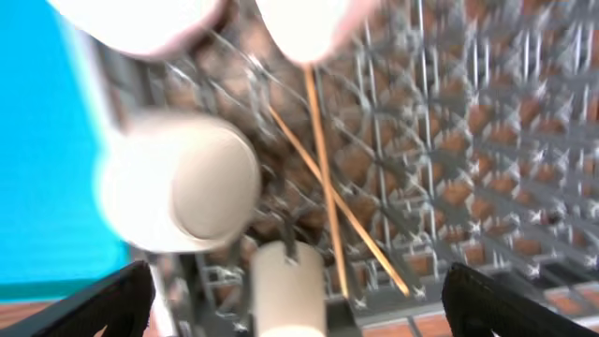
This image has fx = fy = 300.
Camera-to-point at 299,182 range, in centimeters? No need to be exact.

approximately 32 cm

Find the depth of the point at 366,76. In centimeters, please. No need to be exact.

approximately 29 cm

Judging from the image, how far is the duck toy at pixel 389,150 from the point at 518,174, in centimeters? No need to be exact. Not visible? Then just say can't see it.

can't see it

